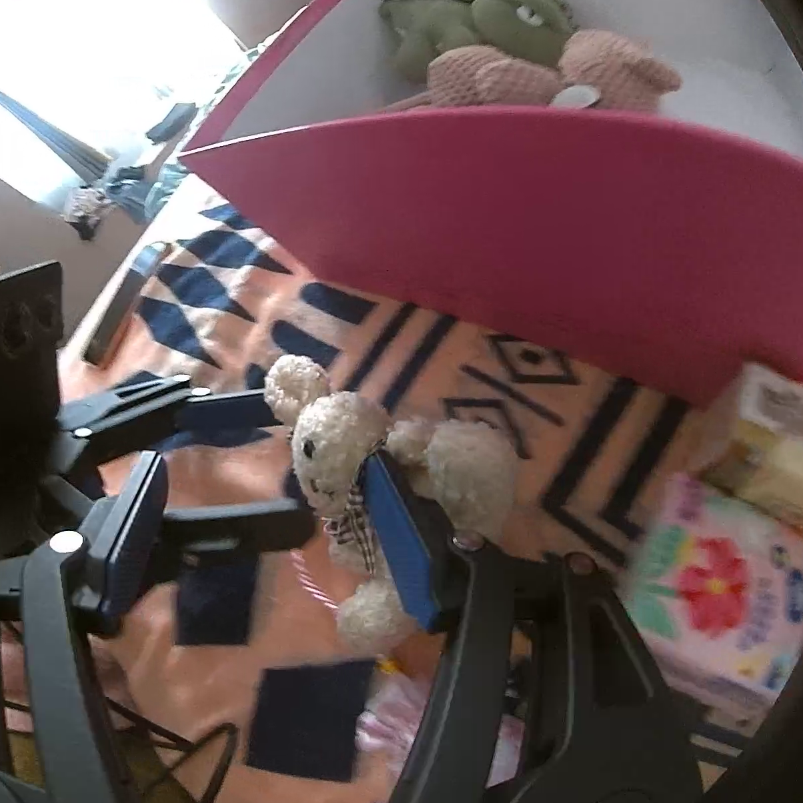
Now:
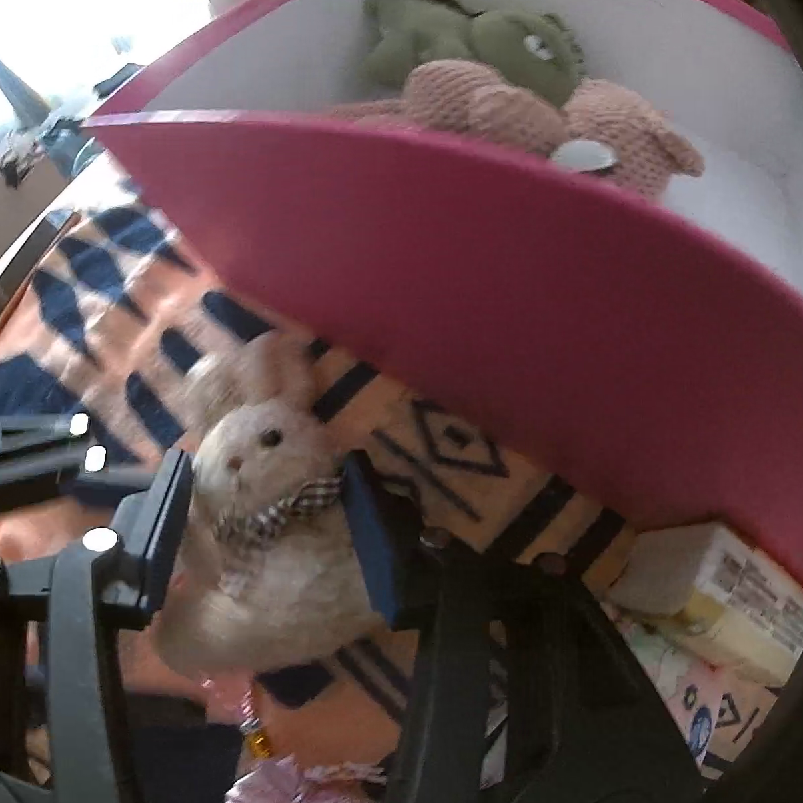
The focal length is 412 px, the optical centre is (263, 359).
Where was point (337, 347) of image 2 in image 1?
[423, 305]
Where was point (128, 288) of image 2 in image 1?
[232, 296]
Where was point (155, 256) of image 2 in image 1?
[252, 265]
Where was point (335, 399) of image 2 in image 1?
[428, 347]
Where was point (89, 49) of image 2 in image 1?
[132, 99]
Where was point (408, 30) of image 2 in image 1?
[421, 28]
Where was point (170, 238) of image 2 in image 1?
[263, 247]
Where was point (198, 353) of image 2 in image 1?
[306, 335]
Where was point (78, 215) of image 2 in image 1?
[170, 245]
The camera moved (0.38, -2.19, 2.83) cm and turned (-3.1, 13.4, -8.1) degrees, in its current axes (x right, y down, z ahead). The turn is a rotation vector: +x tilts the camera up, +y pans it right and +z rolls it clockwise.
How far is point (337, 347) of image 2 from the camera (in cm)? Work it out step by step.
Same point in image 1: (423, 305)
Lens distortion: too large to triangulate
Depth by eye ≈ 15.9 cm
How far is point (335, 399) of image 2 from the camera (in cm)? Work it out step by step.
Same point in image 1: (428, 347)
Lens distortion: too large to triangulate
Depth by eye ≈ 15.0 cm
